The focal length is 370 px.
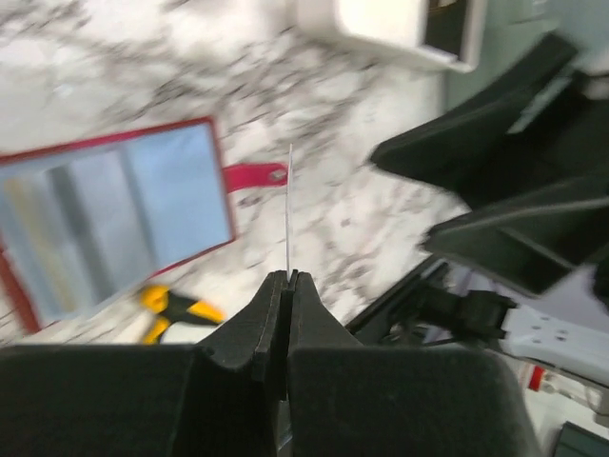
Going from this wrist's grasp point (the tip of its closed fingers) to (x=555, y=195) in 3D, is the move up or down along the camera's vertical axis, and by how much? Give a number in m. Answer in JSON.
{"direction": "up", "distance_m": 0.035}

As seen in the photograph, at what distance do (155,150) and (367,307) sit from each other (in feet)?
1.197

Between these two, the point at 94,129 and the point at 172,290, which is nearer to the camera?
the point at 94,129

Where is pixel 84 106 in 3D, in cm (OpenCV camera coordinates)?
(-13.4, -7.6, 22.2)

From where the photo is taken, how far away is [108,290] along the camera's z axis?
0.246 m

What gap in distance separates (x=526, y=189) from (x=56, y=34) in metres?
0.275

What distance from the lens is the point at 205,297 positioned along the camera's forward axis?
31.8cm

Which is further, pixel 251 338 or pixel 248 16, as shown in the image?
pixel 248 16

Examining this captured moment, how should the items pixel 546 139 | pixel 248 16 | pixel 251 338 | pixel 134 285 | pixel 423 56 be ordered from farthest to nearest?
1. pixel 423 56
2. pixel 248 16
3. pixel 134 285
4. pixel 546 139
5. pixel 251 338

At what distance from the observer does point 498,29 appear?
44.7 centimetres

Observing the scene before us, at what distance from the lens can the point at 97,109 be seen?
0.227 meters

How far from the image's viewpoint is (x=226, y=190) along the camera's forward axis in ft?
0.997

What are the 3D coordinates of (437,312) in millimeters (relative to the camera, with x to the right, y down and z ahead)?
(205, 126, 590)

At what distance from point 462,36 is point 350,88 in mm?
170

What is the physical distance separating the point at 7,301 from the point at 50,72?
0.438 ft

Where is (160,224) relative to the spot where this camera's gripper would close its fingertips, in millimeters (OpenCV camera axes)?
(-97, -25, 114)

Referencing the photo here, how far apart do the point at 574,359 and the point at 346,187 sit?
1.135 ft

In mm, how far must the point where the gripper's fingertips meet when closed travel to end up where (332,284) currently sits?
306

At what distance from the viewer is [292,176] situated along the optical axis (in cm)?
36.2

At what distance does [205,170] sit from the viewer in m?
0.281

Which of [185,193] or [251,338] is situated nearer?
[251,338]

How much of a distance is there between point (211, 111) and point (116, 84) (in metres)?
0.070

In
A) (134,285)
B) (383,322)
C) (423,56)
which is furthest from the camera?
(383,322)

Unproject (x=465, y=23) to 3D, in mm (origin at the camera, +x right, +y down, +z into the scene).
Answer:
(188, -250, 440)

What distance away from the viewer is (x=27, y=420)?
0.030m

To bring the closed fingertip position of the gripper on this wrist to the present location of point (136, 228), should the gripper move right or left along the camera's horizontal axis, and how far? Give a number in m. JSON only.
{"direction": "left", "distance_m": 0.110}

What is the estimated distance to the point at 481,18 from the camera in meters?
0.454
